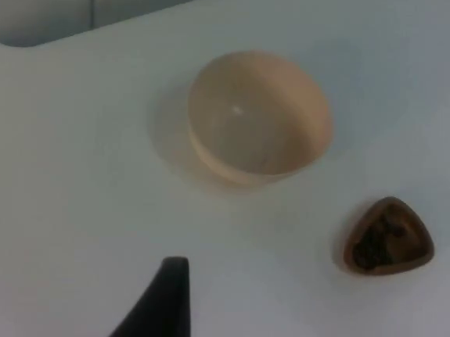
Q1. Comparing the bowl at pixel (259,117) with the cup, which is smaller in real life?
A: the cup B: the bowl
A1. A

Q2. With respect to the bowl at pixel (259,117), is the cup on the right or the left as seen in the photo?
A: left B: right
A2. B

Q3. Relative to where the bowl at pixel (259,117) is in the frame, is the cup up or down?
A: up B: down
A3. B

